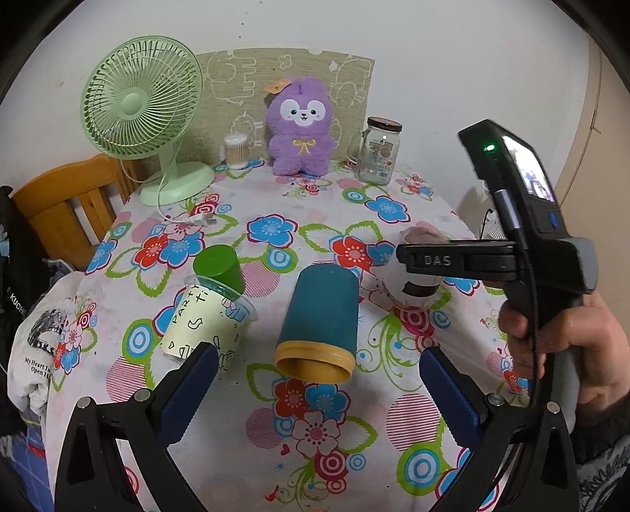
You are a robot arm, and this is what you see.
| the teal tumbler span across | 2.5 inches. |
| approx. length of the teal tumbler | 4.5 inches. |
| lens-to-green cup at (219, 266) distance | 9.2 inches. |
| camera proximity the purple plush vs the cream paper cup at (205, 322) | The cream paper cup. |
